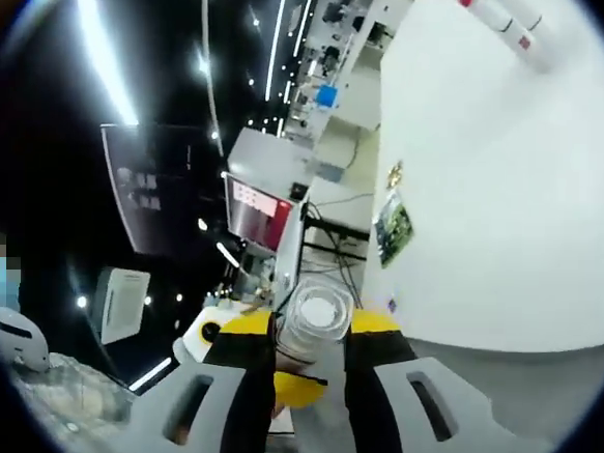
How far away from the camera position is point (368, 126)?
9.253 ft

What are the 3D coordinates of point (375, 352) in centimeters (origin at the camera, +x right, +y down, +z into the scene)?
(2.6, 4.6, 6.7)

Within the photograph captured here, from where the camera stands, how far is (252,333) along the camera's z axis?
8.6cm

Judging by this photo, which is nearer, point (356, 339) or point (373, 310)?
point (356, 339)

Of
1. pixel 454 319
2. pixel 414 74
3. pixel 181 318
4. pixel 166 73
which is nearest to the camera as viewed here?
pixel 454 319

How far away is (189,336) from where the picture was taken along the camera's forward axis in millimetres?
180

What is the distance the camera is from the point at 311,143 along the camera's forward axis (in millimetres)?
4062

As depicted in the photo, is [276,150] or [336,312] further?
[276,150]

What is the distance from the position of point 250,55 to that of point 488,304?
5.29 m

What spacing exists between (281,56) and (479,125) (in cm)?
630.0

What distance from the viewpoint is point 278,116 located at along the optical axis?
17.234 feet

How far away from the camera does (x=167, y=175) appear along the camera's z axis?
1.854ft

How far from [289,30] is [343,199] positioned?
16.828 feet

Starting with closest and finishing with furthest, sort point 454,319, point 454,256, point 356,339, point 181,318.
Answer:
point 356,339, point 454,319, point 454,256, point 181,318

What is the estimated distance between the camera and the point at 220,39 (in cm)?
248.9

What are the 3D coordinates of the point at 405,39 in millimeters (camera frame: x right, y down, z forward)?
(390, -706, 534)

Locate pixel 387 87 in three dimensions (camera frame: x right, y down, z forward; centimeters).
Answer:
(32.7, -52.9, 67.1)

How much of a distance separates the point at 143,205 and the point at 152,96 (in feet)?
8.12

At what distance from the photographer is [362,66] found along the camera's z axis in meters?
2.16

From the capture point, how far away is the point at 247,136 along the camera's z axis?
4.83 m

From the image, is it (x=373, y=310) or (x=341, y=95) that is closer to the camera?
(x=373, y=310)

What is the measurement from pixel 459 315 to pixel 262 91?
6072mm

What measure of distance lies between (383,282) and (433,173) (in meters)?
0.23
